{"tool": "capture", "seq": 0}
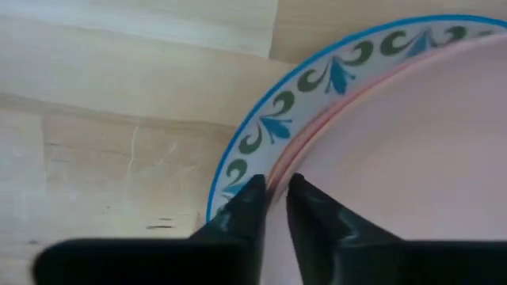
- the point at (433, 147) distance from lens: 5.2 inches
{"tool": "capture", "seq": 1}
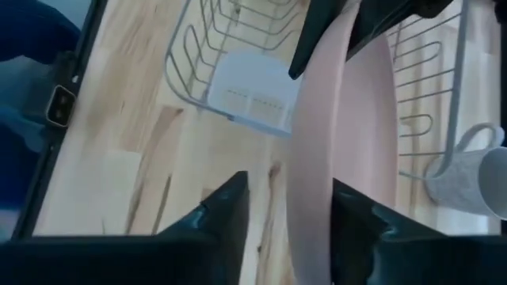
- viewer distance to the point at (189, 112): 14.4 inches
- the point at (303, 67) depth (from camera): 4.8 inches
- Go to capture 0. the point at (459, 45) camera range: 4.2 inches
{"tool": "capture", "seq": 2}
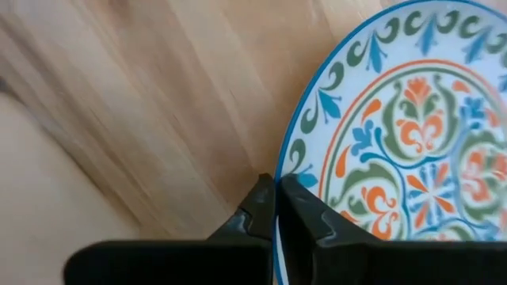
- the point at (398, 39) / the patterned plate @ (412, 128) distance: 1.9 inches
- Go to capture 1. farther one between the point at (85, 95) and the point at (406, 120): The point at (406, 120)
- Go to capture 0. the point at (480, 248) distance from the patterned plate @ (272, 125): 3.6 inches
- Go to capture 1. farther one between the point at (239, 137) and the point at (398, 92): The point at (398, 92)
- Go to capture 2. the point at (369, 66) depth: 4.8 inches
